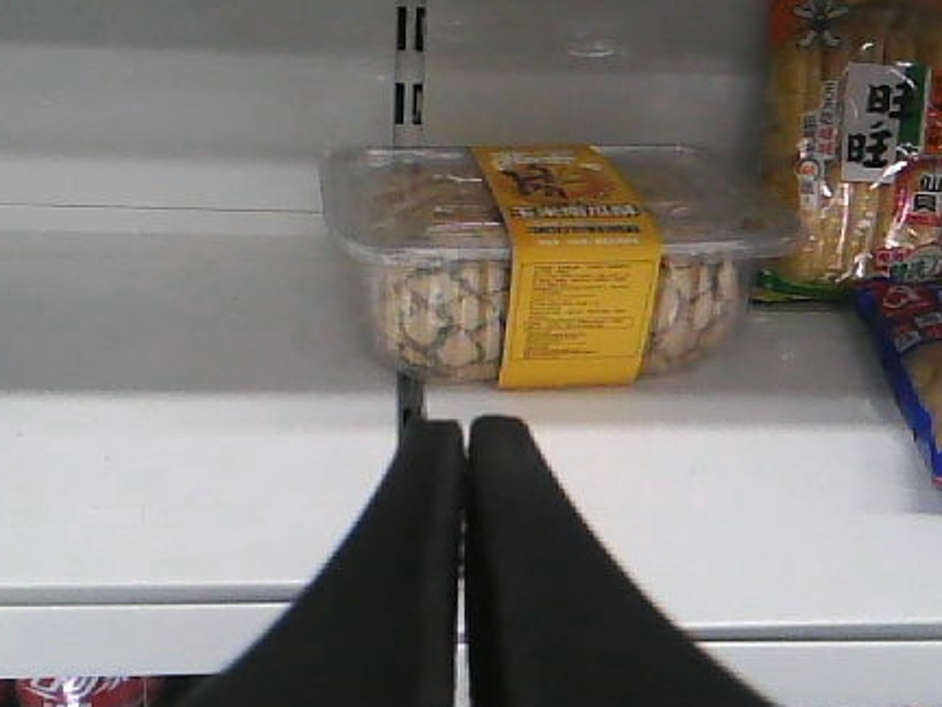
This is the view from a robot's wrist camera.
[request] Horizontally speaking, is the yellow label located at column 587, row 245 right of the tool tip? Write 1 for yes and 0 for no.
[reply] 1
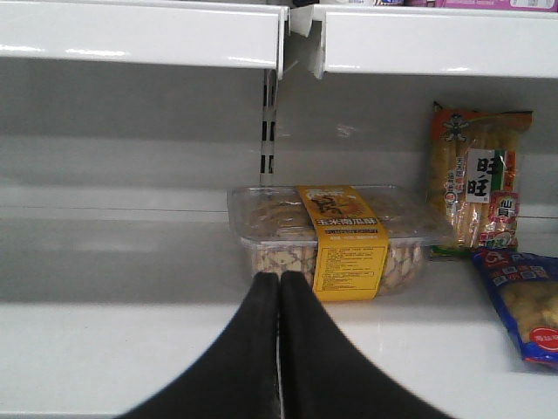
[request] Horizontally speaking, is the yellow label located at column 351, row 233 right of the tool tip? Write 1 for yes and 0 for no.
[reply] 1
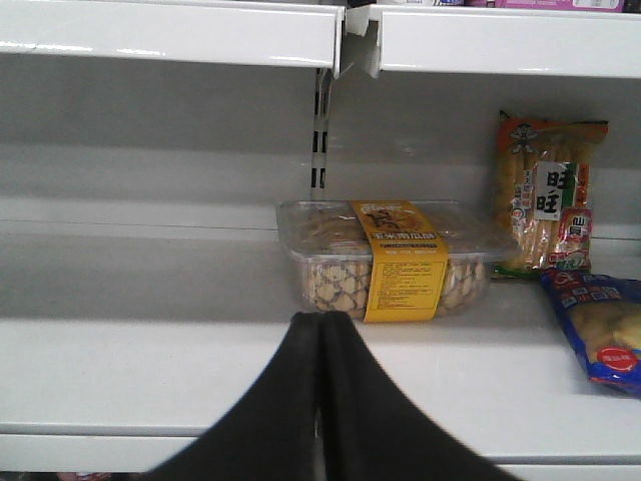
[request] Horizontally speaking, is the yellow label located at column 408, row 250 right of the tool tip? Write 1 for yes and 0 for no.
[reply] 1
